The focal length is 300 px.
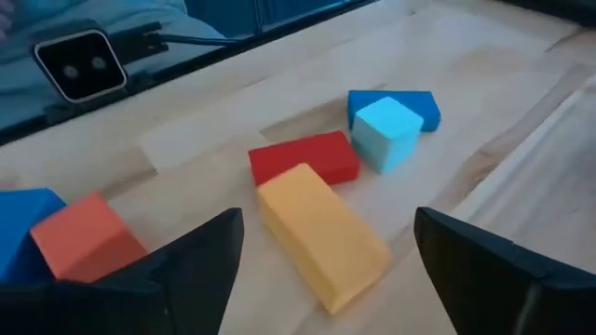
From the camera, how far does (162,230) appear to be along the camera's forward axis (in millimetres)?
161

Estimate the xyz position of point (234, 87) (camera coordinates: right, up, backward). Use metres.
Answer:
(-0.057, 0.067, -0.248)

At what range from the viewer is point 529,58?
0.275 m

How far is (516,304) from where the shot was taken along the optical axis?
6.2 centimetres

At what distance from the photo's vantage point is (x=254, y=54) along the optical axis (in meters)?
0.283

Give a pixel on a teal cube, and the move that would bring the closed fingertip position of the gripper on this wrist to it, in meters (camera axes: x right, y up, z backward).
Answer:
(386, 131), offset (0.035, 0.039, -0.058)

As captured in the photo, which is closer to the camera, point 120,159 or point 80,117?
point 120,159

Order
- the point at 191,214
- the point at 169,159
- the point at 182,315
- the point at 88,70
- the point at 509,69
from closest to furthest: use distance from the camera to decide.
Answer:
1. the point at 182,315
2. the point at 191,214
3. the point at 169,159
4. the point at 88,70
5. the point at 509,69

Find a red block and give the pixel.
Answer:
(303, 158)

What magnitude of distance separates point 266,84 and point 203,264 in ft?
0.654

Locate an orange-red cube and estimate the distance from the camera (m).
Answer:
(88, 247), 0.128 m

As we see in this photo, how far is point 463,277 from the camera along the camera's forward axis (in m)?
0.079

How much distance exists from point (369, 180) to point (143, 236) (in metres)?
0.129

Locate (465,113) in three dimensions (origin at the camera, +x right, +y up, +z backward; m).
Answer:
(0.118, 0.040, -0.222)

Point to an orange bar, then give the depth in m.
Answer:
[320,233], 0.132 m

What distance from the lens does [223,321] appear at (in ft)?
0.430

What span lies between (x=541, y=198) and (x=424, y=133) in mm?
77

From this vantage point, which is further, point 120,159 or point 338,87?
point 338,87

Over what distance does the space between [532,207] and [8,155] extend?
0.325 m

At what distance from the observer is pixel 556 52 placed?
28.1 cm

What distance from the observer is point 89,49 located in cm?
21.0
